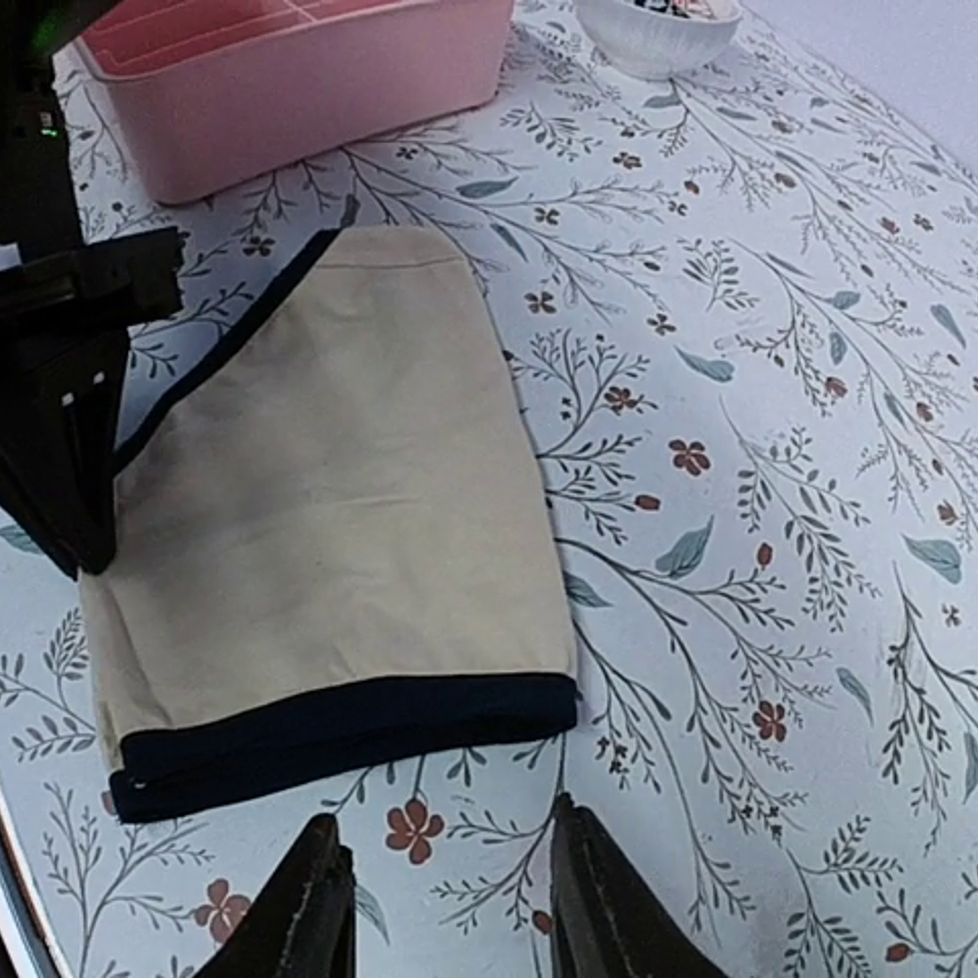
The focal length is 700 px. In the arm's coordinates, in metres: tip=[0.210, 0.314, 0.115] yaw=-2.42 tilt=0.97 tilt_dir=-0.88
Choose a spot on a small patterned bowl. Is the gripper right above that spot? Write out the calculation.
Small patterned bowl: pixel (653, 45)
Where the gripper would land: (435, 847)
Gap right in the image ~ 0.140 m
Gap up in the image ~ 0.419 m
Image right, in the arm's axes = (cos(yaw), sin(yaw)) = (cos(-2.42), sin(-2.42)) = (-0.751, -0.661)
Image up, in the arm's axes = (-sin(yaw), cos(yaw)) = (0.661, -0.751)
Move = gap right * image right + gap up * image up = 0.140 * (-0.751, -0.661) + 0.419 * (0.661, -0.751) = (0.172, -0.407) m
Goal = tip + move = (0.210, 0.314) + (0.172, -0.407) = (0.382, -0.093) m
Length of the move = sqrt(0.172**2 + (-0.407)**2) = 0.442 m
Lined up (within 0.02 m)? 0.442 >= 0.02, so no
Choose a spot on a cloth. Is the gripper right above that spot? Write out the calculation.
Cloth: pixel (331, 591)
Where the gripper would land: (435, 847)
Gap right in the image ~ -0.033 m
Gap up in the image ~ 0.081 m
Image right, in the arm's axes = (cos(yaw), sin(yaw)) = (cos(-2.42), sin(-2.42)) = (-0.751, -0.661)
Image up, in the arm's axes = (-sin(yaw), cos(yaw)) = (0.661, -0.751)
Move = gap right * image right + gap up * image up = -0.033 * (-0.751, -0.661) + 0.081 * (0.661, -0.751) = (0.078, -0.039) m
Goal = tip + move = (0.210, 0.314) + (0.078, -0.039) = (0.288, 0.275) m
Length of the move = sqrt(0.078**2 + (-0.039)**2) = 0.087 m
Lined up (within 0.02 m)? 0.087 >= 0.02, so no
